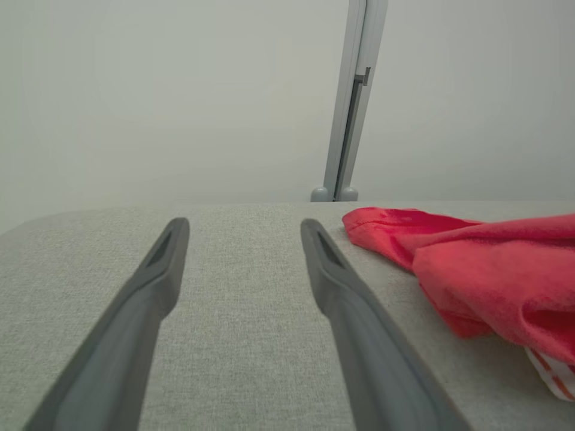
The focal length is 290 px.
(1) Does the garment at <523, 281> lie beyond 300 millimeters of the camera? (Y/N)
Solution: N
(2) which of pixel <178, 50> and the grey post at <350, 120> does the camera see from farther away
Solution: the grey post at <350, 120>
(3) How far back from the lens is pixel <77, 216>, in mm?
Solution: 360 millimeters
